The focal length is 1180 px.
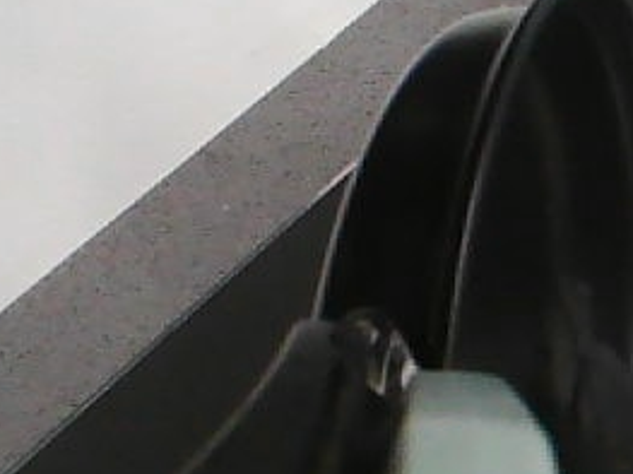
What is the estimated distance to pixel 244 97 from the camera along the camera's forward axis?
0.659m

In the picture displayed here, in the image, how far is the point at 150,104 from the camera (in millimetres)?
622

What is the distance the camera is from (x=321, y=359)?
0.113 meters

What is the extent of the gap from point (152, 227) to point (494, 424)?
0.543 meters

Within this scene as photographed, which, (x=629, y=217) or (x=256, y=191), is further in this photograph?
(x=256, y=191)

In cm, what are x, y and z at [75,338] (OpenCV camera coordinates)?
(-11.4, 4.7, 59.2)

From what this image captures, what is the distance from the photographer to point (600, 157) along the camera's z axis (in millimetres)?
260

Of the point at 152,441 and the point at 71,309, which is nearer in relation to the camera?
the point at 152,441

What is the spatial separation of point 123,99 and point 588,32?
0.405 meters

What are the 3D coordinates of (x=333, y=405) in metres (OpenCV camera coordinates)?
(0.002, 0.014, 0.103)

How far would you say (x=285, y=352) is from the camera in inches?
4.69

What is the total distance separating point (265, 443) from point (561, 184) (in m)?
0.172

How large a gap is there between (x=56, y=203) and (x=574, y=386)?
0.528 m

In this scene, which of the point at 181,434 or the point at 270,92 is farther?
the point at 270,92

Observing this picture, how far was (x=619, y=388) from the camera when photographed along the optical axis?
106 mm

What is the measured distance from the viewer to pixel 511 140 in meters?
0.239

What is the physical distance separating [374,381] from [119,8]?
1.646 feet

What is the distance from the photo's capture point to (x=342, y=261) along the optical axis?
15.7 centimetres

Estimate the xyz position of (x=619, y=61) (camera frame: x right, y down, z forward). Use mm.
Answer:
(66, -38, 249)

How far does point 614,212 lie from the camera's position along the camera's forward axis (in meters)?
0.269

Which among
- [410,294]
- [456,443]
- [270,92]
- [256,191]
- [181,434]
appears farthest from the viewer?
[270,92]

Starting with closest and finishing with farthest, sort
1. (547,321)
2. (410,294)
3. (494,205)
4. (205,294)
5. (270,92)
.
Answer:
(410,294)
(494,205)
(547,321)
(205,294)
(270,92)

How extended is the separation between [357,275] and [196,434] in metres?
0.374
